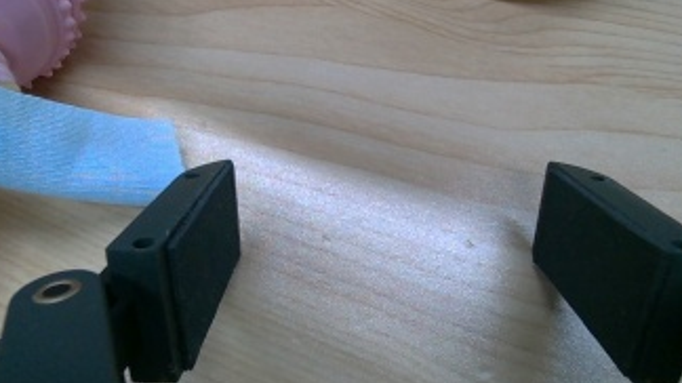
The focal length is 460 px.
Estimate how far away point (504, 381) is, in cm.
9.0
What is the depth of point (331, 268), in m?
0.101
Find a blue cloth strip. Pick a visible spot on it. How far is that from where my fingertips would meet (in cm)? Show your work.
Where the fingertips would meet: pixel (386, 203), depth ≈ 11.2 cm
Blue cloth strip: pixel (43, 150), depth ≈ 9.3 cm
Forward = object depth - fingertip depth = 9.3 - 11.2 = -1.9 cm
Right of the fingertips ≈ -7.2 cm
Down from the fingertips ≈ -1.2 cm
Straight-line distance = sqrt(forward^2 + right^2 + down^2) = sqrt((-1.9)^2 + (-7.2)^2 + (-1.2)^2) = 7.5 cm
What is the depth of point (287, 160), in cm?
11.5
